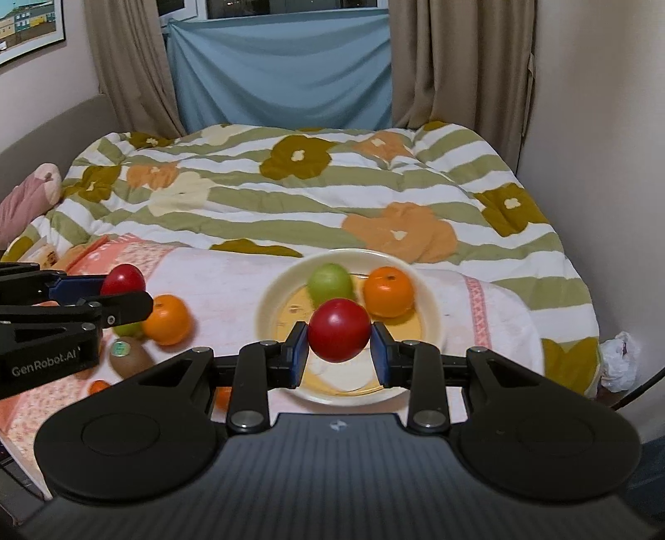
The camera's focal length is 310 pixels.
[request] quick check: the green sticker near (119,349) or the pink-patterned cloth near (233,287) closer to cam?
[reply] That would be the green sticker.
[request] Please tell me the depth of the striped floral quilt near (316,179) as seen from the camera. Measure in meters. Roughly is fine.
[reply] The striped floral quilt near (316,179) sits about 0.89 m away.
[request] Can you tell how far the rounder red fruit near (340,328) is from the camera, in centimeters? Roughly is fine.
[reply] The depth is 13 cm.
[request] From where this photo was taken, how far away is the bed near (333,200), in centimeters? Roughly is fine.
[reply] Maybe 84 cm.
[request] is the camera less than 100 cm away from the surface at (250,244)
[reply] yes
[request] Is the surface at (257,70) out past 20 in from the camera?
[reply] yes
